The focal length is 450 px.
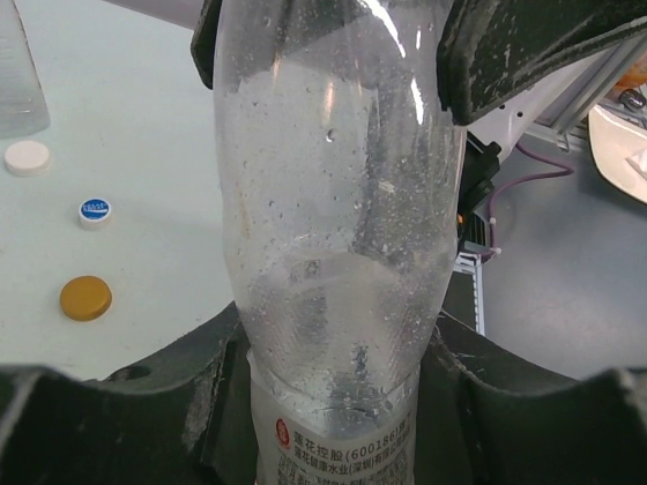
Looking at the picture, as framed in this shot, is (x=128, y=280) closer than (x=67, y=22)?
Yes

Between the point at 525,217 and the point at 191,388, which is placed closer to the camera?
the point at 191,388

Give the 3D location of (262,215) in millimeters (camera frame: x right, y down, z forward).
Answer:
(-11, -5, 87)

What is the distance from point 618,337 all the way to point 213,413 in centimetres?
60.5

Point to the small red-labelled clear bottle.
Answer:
[335,222]

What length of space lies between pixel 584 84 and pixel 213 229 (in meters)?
0.617

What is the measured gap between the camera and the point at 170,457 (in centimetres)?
6.1

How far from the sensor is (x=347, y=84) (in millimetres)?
80

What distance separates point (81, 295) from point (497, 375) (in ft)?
1.346

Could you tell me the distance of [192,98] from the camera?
584mm

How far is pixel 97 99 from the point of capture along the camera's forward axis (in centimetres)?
54.4

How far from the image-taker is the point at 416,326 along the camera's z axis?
0.093 meters

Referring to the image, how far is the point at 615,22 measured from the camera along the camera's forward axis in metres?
0.090

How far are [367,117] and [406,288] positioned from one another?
3.3cm

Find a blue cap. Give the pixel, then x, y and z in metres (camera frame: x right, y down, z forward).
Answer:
[96,211], at (-0.222, -0.030, 0.447)

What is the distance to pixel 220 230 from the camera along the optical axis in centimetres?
48.6

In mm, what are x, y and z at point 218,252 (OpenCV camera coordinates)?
(-108, 10, 472)

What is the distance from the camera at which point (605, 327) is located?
1.787ft

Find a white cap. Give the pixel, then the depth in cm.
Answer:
(25, 158), 46.6 cm

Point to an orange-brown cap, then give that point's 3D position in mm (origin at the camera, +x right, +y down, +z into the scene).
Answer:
(87, 298), at (-207, 49, 403)
